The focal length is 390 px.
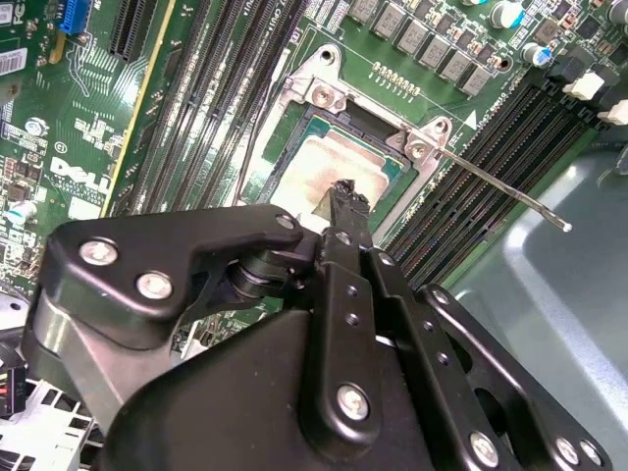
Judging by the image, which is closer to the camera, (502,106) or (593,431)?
(593,431)

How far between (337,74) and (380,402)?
124mm

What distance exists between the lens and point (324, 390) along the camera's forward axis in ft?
0.20

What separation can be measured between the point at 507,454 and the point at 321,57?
0.453 feet

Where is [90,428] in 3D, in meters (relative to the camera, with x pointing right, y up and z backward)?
(-0.139, -0.122, -0.240)

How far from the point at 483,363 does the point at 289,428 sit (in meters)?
0.07

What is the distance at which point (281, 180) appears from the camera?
169mm

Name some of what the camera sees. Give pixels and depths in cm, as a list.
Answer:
- cpu [329, 162]: 16.4 cm

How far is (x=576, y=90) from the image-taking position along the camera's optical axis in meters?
0.14

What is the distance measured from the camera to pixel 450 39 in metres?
0.14

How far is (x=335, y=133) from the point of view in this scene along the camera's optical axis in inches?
6.21

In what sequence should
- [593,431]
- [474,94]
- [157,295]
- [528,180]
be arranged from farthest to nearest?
[528,180] → [474,94] → [593,431] → [157,295]

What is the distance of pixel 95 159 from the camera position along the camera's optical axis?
0.557ft

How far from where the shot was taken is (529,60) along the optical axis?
5.72 inches

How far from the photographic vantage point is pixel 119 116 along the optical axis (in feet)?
0.52

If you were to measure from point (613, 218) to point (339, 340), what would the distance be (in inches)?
5.56

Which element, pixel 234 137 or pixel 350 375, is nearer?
pixel 350 375

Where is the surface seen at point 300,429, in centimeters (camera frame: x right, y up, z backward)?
(-0.2, -3.1, -6.2)
